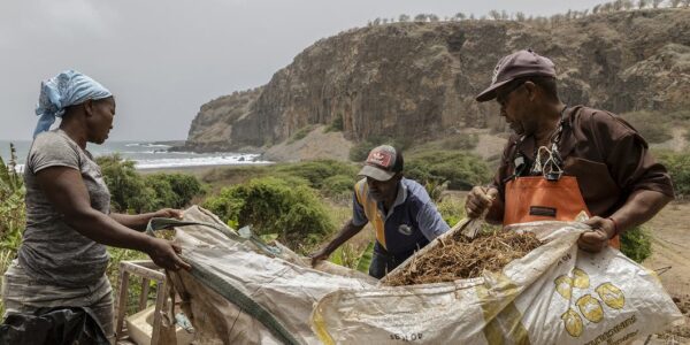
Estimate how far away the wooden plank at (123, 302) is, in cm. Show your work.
Edges: (125, 265), (119, 340)
Physical span: about 40.7 cm
Span in pixels = sqrt((125 - 119)^2 + (340 - 265)^2) = 75 px
Focal length: about 570 px
Distance from the camera = focal length * physical span / span in pixels = 570 * 40.7 / 75 = 309.3 cm
